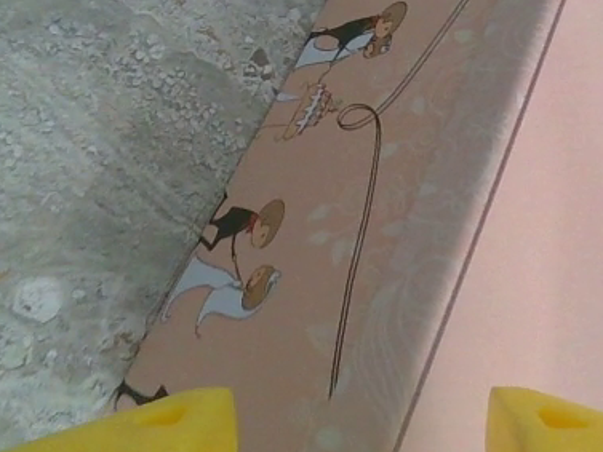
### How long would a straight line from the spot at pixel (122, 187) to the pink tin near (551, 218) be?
3.9 inches.

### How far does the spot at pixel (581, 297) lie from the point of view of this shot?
5.1 inches.

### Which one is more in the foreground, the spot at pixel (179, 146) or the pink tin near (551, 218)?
The pink tin near (551, 218).

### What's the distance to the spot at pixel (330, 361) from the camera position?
4.3 inches.

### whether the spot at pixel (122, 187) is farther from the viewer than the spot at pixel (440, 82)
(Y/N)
Y.

